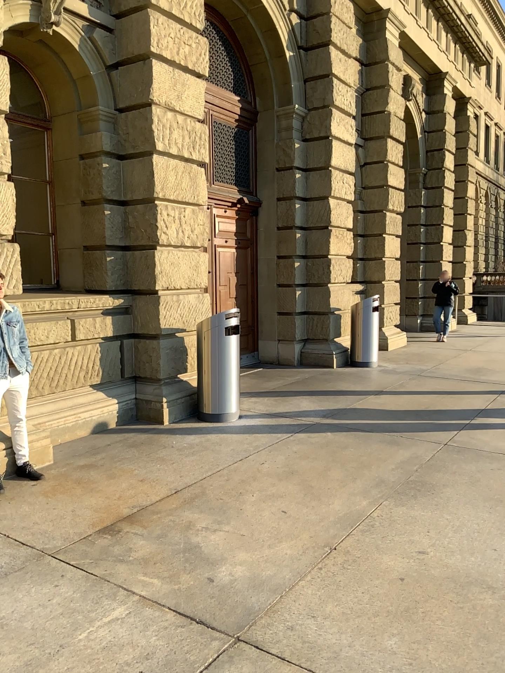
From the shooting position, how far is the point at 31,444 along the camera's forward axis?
4781mm

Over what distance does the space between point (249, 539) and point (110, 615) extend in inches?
40.3

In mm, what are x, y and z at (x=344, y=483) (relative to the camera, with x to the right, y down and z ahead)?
(722, 1199, 4328)

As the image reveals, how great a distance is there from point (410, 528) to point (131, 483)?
2.15m

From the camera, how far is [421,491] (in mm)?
4125

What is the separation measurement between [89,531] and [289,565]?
1.32 m

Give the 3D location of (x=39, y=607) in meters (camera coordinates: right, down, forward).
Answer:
(-1.07, 1.40, 2.81)

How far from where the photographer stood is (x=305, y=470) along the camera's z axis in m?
4.63

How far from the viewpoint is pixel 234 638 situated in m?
2.56

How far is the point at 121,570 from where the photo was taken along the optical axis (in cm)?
313

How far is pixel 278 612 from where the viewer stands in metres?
2.75

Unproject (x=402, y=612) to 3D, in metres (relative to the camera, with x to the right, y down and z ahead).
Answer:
(0.75, 1.40, 2.76)

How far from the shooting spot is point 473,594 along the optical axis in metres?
2.91

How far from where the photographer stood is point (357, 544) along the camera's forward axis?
3412 mm

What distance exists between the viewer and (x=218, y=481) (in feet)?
14.7
